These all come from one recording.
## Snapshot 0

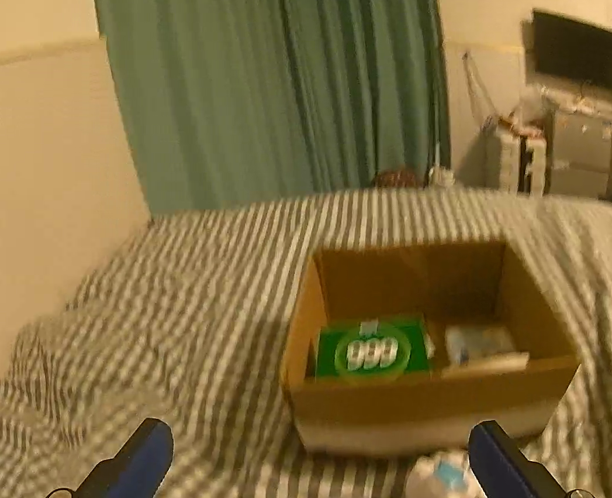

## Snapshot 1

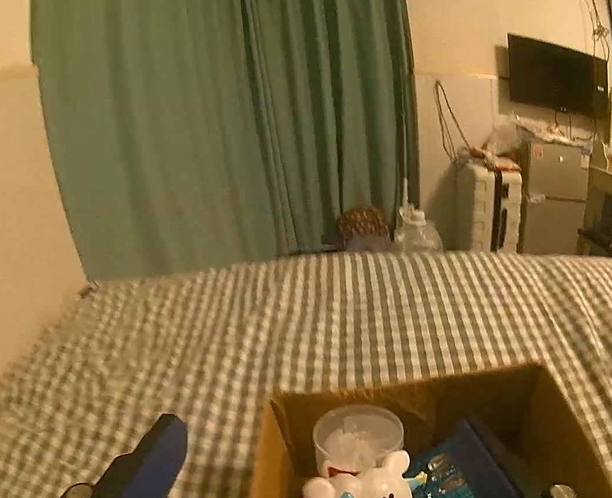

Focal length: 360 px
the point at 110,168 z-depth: 85.7cm
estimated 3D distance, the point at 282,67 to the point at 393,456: 221.7cm
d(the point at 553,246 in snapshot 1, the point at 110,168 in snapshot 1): 203.6cm
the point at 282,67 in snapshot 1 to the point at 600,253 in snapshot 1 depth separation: 90.2cm
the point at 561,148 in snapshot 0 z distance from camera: 153.1cm
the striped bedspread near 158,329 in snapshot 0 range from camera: 45.1cm
